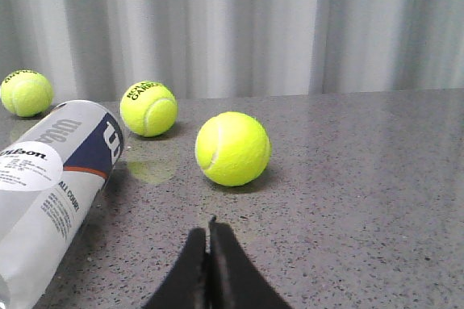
* **depth of the tennis ball at x=233, y=148 (cm):** 31.8
* **the tennis ball at x=233, y=148 sideways distance from gripper (cm; count right as positive):** 2.2
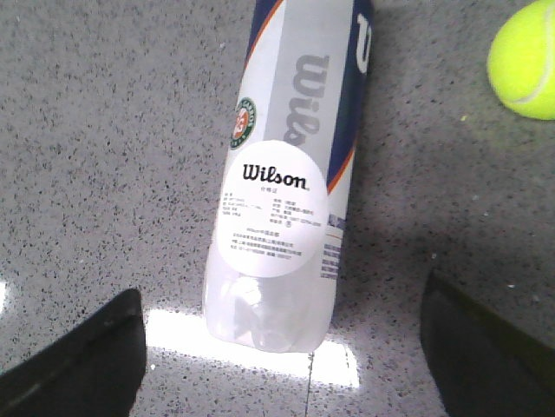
* **depth of the tennis ball (cm):** 20.5
* **the tennis ball sideways distance from gripper (cm; count right as positive):** 11.6
